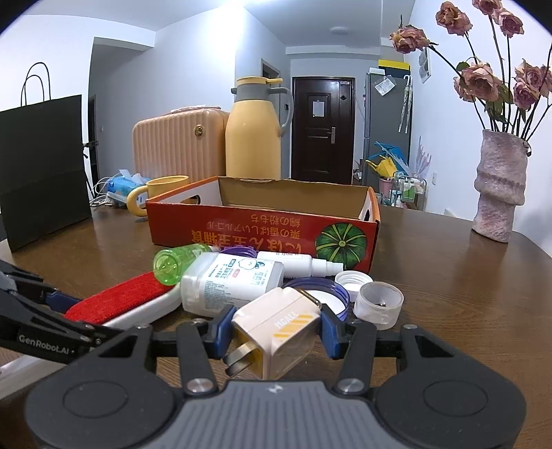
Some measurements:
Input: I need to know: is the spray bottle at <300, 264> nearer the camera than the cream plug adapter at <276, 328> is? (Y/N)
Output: N.
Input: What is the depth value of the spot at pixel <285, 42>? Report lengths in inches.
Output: I'd estimate 133.9in.
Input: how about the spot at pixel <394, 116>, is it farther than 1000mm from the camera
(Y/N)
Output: Y.
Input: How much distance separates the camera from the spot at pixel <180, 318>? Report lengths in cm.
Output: That's 22.0cm.
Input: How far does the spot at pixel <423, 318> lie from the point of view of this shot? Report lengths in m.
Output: 0.219m or so.
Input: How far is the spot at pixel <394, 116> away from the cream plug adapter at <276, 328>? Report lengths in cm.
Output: approx 310.6cm
